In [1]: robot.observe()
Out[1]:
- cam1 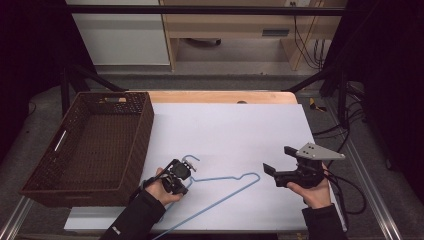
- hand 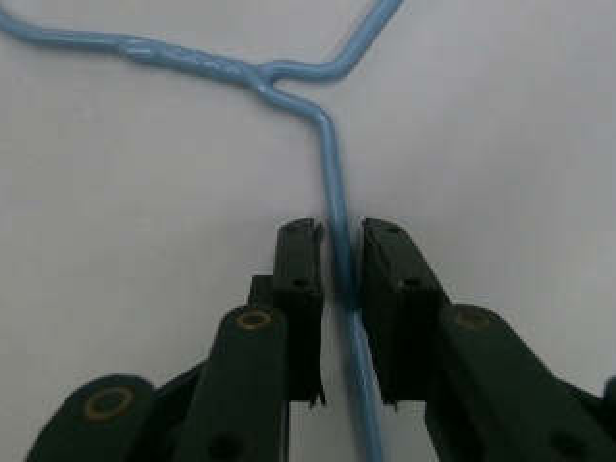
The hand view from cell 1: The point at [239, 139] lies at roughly 0.106 meters from the camera.
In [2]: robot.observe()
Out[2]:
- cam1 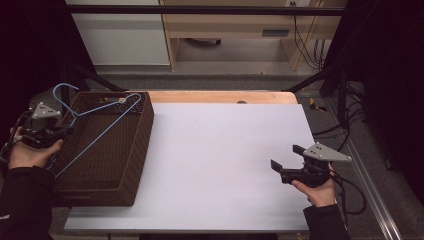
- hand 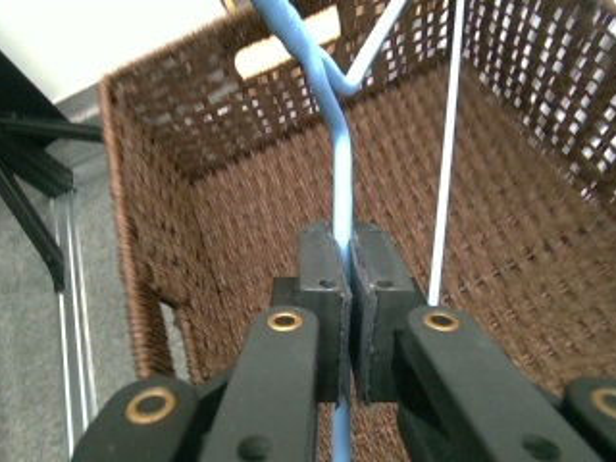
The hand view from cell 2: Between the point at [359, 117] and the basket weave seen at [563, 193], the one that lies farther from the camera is the point at [359, 117].
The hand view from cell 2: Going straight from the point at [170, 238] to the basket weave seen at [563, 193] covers 0.262 meters.
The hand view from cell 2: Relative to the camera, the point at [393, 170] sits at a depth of 0.322 meters.
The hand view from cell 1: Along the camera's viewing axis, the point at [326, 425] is 0.111 meters out.
